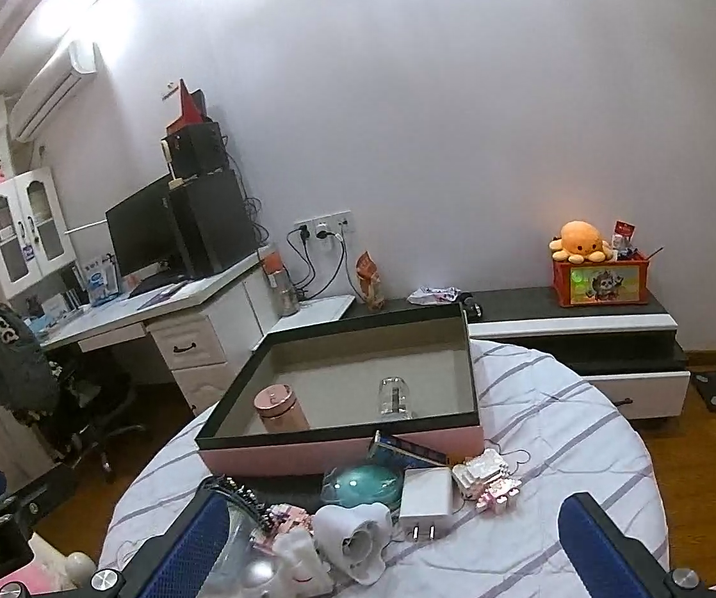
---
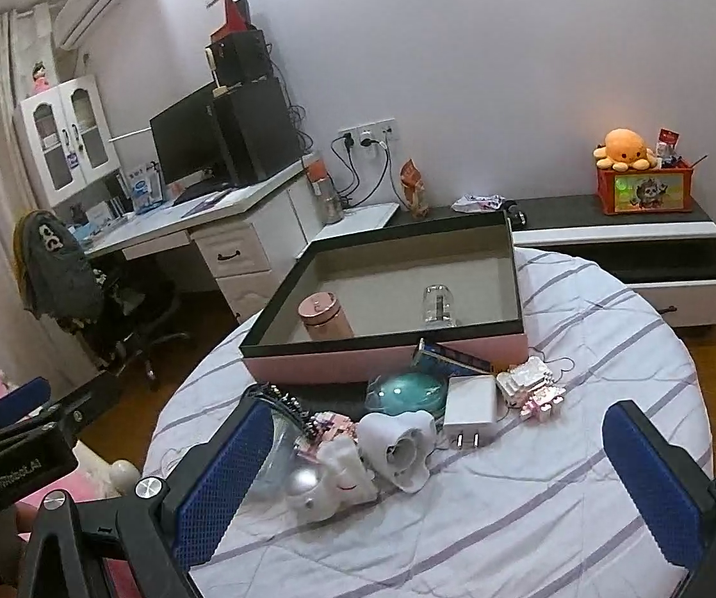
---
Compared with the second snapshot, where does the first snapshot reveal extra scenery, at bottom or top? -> top
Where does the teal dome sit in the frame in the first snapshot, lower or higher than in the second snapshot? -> lower
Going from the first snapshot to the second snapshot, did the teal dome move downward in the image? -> no
